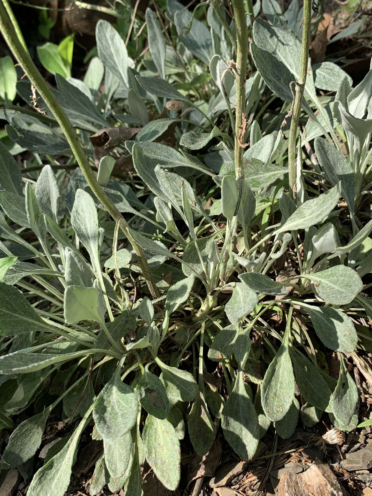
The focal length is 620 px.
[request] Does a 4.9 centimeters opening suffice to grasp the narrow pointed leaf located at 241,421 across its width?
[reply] yes
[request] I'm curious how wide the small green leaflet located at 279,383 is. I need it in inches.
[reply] around 0.8 inches
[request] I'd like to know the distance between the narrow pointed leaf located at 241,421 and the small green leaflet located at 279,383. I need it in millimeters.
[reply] around 38 millimeters
